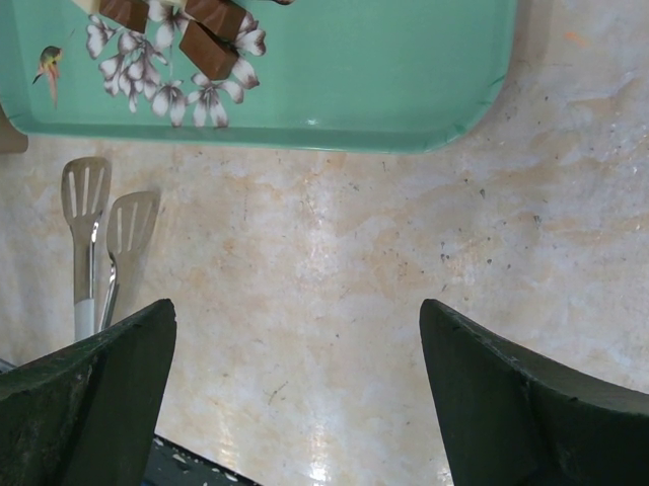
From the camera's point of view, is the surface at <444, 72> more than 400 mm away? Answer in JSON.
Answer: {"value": false}
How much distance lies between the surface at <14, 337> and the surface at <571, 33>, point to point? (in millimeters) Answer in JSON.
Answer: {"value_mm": 645}
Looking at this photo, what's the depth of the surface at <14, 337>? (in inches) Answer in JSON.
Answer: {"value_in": 21.2}
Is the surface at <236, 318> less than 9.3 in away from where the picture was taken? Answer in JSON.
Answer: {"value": false}
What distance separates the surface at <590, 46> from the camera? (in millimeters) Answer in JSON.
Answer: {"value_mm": 198}
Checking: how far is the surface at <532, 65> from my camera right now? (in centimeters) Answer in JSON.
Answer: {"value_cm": 21.0}
